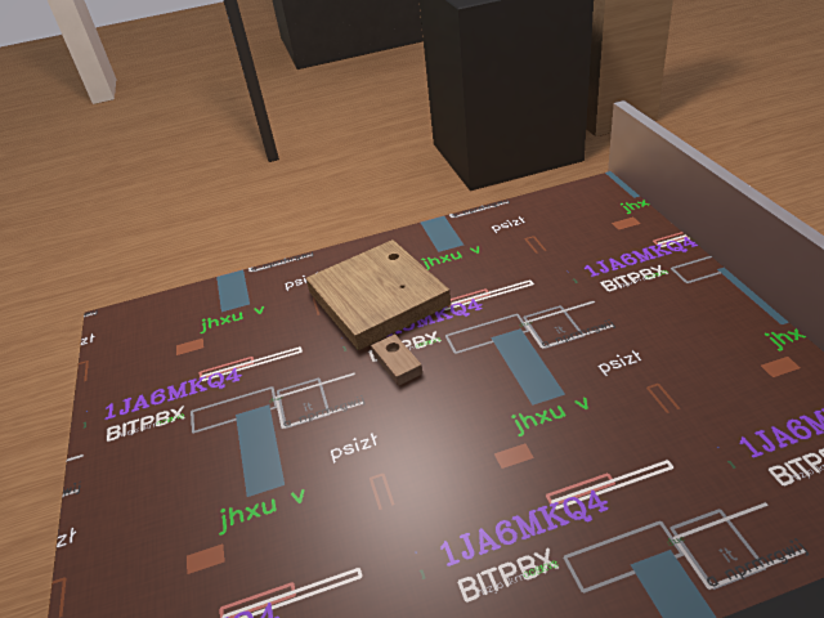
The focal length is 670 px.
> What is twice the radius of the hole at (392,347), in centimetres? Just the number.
2.0
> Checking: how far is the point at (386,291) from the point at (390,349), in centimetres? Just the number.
10.7
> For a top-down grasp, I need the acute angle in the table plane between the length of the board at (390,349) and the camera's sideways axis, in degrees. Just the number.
60
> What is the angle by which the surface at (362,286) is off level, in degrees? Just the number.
0
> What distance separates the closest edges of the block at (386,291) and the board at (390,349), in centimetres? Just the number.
2.0
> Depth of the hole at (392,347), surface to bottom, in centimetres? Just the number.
1.1
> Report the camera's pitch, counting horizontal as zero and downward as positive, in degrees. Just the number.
40
